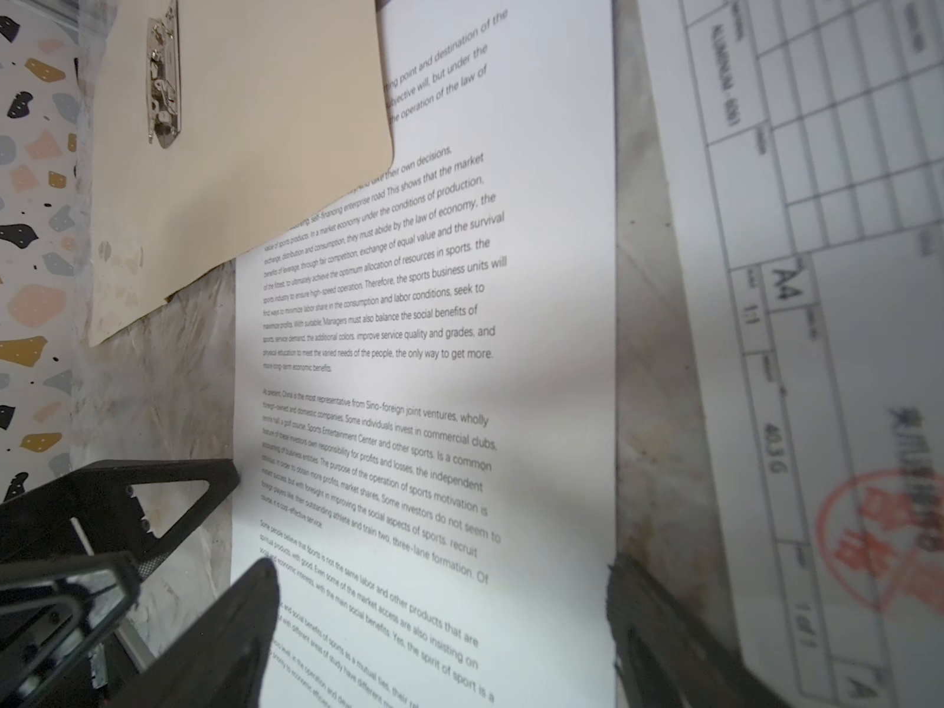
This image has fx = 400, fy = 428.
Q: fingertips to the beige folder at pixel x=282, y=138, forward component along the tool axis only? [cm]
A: about 15.8 centimetres
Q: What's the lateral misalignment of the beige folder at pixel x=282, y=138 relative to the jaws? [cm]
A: 7.7 centimetres left
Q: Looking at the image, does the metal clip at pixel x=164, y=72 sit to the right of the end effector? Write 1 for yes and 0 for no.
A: 0
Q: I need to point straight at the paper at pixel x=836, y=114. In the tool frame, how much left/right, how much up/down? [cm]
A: 7.4 centimetres right and 9.1 centimetres up
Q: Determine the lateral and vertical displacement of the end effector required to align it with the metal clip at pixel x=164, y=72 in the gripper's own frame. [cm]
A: 21.2 centimetres left and 12.9 centimetres up
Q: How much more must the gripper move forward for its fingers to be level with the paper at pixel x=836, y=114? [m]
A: about 0.022 metres
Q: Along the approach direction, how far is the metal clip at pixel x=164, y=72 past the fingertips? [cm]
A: about 30.5 centimetres
